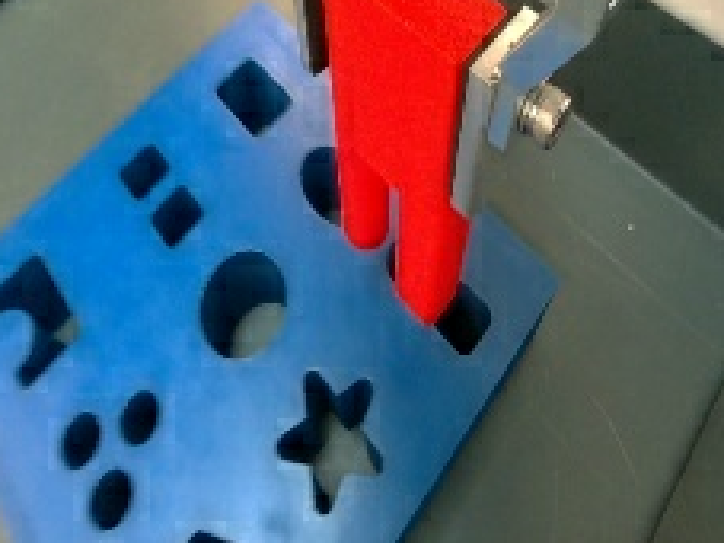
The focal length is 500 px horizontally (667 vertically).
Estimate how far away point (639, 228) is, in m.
0.302
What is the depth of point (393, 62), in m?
0.125
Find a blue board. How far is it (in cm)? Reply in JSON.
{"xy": [129, 439], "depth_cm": 22.4}
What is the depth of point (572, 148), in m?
0.328
